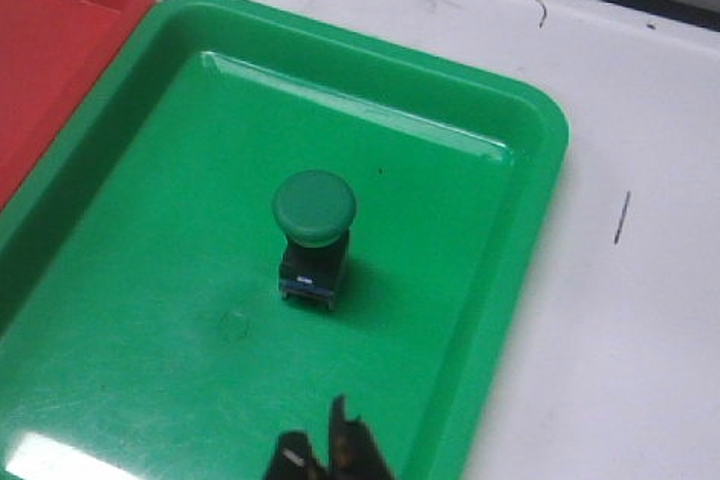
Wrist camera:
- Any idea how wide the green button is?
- 1.5 inches wide.
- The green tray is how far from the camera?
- Its depth is about 14.7 inches.
